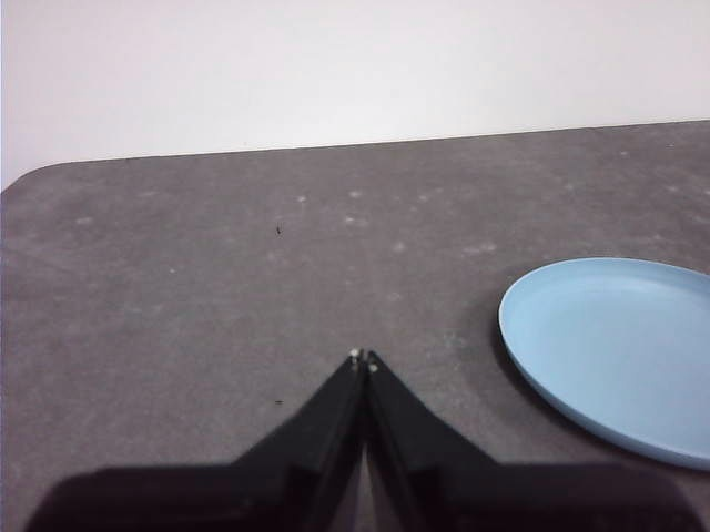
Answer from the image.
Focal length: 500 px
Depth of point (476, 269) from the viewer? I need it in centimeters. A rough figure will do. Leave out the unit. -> 45
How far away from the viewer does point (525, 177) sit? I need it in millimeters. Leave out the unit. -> 645
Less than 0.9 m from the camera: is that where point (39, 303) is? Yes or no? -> yes
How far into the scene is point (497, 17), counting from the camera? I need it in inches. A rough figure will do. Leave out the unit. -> 29
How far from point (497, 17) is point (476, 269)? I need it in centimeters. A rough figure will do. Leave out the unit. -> 46
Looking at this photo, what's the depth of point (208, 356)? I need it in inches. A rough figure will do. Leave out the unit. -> 14
